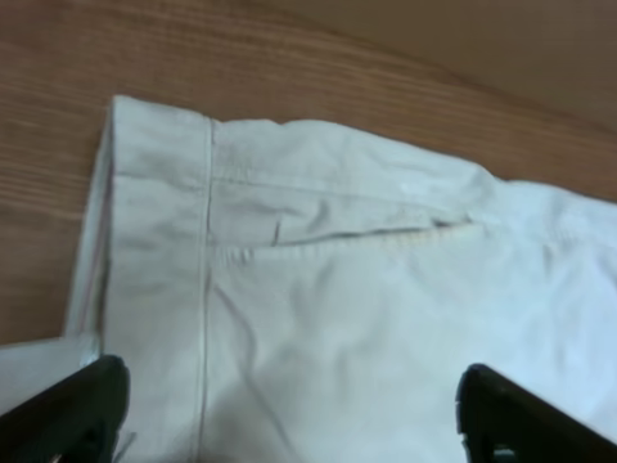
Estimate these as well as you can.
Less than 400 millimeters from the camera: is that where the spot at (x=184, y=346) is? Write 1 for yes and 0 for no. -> 1
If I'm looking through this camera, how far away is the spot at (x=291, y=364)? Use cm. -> 19.8 centimeters
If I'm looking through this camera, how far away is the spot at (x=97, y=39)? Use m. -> 0.217 meters
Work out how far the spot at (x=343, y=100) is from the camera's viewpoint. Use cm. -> 27.0 centimeters
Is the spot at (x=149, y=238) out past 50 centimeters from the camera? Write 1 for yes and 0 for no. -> 0
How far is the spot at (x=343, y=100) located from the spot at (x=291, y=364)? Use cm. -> 16.7 centimeters
